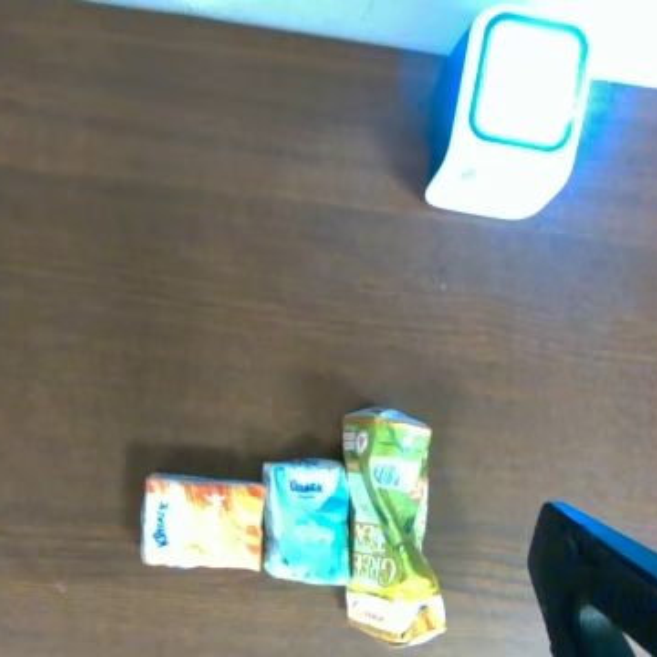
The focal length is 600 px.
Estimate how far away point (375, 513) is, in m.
0.364
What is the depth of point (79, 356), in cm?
40.8
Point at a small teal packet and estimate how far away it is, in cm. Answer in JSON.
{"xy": [305, 513], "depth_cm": 36.7}
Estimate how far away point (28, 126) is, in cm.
44.3
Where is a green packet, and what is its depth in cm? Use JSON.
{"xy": [395, 594], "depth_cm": 34.8}
